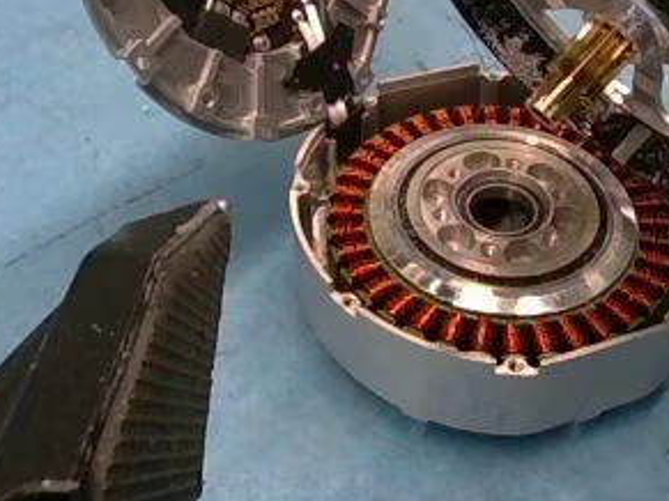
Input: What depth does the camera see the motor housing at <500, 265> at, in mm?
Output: 188
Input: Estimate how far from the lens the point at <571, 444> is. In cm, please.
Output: 19.3
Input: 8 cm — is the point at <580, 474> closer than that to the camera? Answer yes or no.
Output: no
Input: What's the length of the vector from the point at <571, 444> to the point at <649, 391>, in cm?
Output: 2.0
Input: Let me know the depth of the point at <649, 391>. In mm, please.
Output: 188
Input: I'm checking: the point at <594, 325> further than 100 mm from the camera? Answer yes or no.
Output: yes
